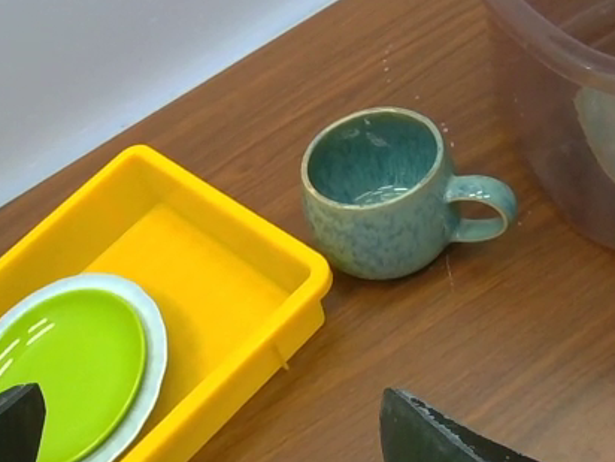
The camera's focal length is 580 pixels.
Question: If the yellow plastic tray located at x=236, y=286 were slid to the grey-green ceramic mug, which way would it move in the image, down or up?
Answer: Up

Question: Quick check: is the grey-green ceramic mug to the left of the end effector?
Answer: No

Question: Does a 12 centimetres forward stroke of the gripper carry the fingertips past the grey-green ceramic mug?
Answer: No

